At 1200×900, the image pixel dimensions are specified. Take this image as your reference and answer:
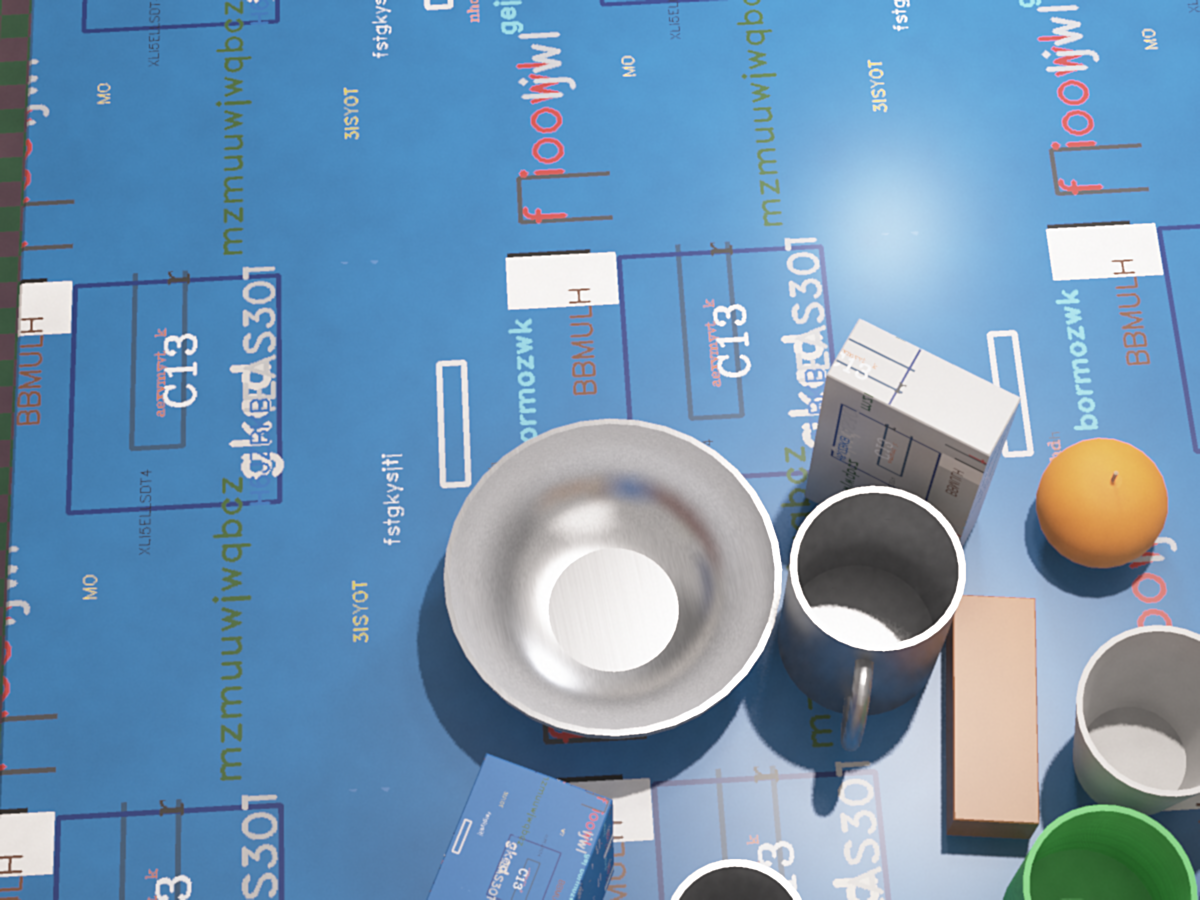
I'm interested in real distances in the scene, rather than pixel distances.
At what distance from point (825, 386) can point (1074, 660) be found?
0.770 feet

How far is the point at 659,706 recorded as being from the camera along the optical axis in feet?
4.419

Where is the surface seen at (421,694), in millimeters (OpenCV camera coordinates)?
(-100, 137, 1370)

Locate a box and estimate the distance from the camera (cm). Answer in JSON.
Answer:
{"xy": [908, 427], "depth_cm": 126.4}

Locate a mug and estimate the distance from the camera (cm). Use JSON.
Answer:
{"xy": [868, 595], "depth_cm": 138.7}

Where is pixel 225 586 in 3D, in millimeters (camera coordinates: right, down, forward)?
(-213, 78, 1396)

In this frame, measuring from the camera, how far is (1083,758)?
1294 millimetres

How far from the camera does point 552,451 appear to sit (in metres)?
1.377

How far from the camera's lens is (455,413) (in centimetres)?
143.8

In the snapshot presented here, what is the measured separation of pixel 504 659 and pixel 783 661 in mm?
156

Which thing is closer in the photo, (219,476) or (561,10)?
(219,476)

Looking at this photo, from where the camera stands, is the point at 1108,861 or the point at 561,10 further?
the point at 561,10

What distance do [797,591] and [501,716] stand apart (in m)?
0.198

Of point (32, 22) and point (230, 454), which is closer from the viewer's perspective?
point (230, 454)

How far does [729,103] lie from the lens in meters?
1.520

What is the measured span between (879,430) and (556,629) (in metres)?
0.225

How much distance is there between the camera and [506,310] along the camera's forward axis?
1.464 meters

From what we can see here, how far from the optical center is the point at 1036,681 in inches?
52.59

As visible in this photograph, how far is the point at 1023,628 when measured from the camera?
1.347m
